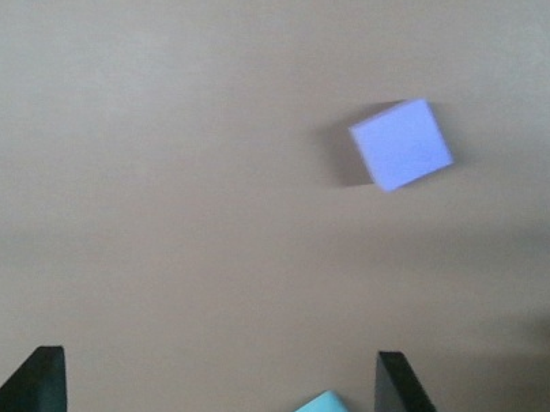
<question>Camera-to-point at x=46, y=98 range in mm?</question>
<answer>500 mm</answer>
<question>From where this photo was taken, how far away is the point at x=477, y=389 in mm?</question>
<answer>542 mm</answer>
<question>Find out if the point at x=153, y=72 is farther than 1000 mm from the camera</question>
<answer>no</answer>
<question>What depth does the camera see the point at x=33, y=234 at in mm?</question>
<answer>528 mm</answer>
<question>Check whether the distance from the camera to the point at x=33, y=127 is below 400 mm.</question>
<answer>no</answer>
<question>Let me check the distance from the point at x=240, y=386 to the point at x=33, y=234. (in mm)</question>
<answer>263 mm</answer>
